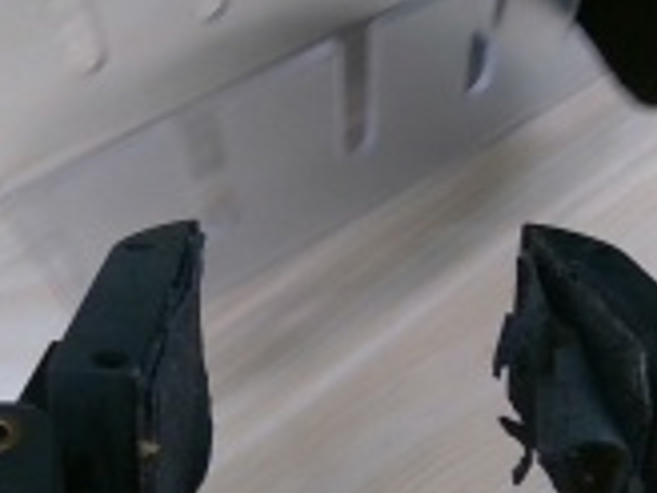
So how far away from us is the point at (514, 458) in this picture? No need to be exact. 204 mm
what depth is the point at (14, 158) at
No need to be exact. 231 mm
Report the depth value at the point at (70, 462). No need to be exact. 75 mm
